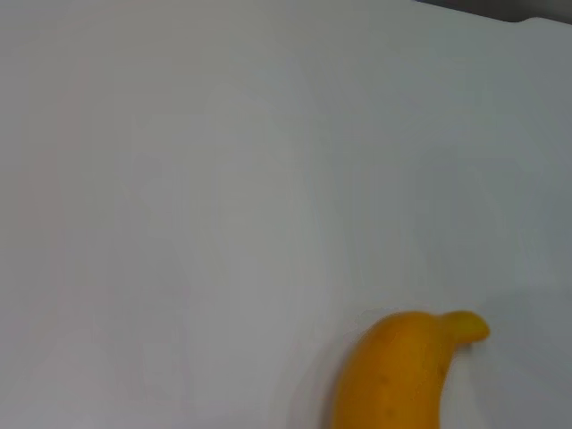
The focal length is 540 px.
Query: please estimate depth for the spot at 103,227
Tell me briefly.
Result: I'd estimate 266mm.
Query: need distance the spot at 325,368 to the spot at 103,227
Tell me briefly.
Result: The distance is about 127mm.
Query: For the log: distance between the spot at 241,217 and the spot at 293,273? Tell me briefly.
Result: Looks like 42mm.
